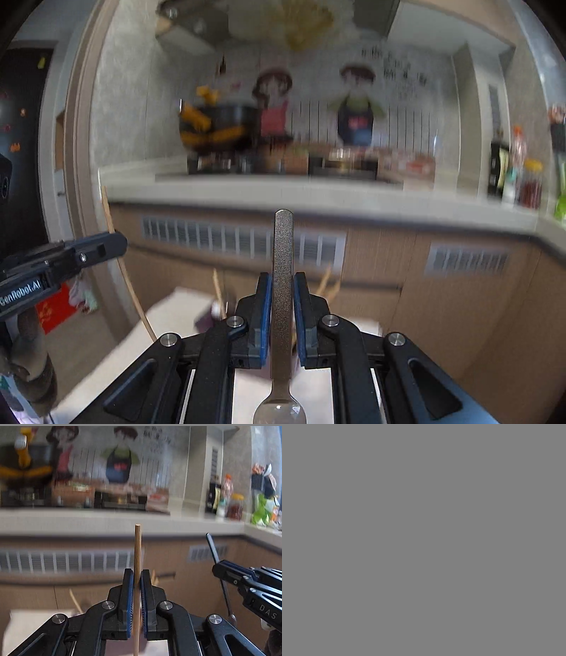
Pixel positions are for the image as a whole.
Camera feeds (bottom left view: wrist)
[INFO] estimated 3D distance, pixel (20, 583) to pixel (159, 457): 108.3 centimetres
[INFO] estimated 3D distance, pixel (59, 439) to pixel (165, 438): 72.7 centimetres
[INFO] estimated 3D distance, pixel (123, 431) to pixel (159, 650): 113.2 centimetres
